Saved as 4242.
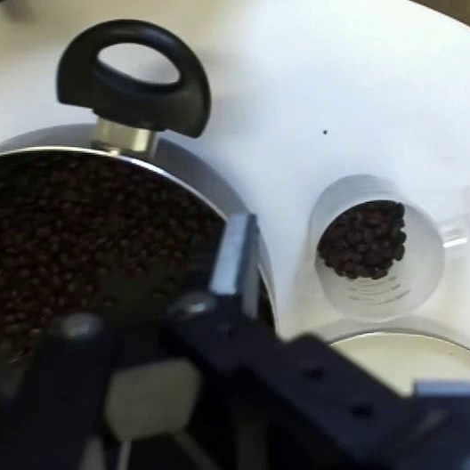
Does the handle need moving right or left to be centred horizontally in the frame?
Right.

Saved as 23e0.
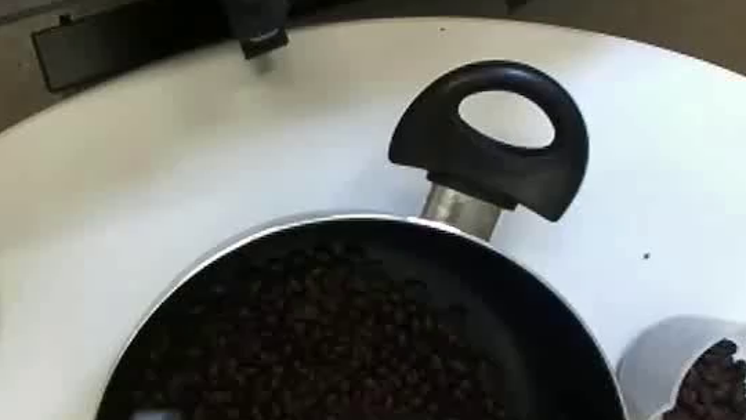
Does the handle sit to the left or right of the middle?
Right.

